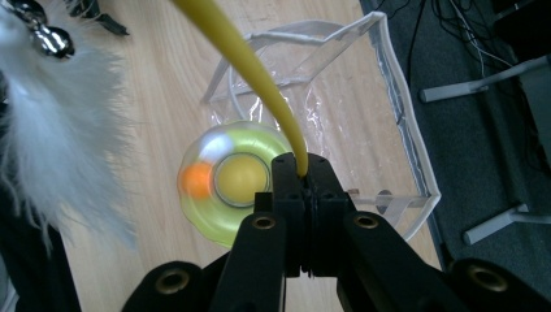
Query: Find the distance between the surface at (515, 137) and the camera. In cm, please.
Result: 177.0
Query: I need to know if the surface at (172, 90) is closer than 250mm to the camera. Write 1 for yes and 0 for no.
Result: 0
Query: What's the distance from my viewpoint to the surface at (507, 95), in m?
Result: 1.795
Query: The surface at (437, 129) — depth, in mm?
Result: 1564
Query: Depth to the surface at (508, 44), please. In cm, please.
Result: 185.8
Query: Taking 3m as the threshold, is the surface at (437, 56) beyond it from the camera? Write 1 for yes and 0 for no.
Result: 0
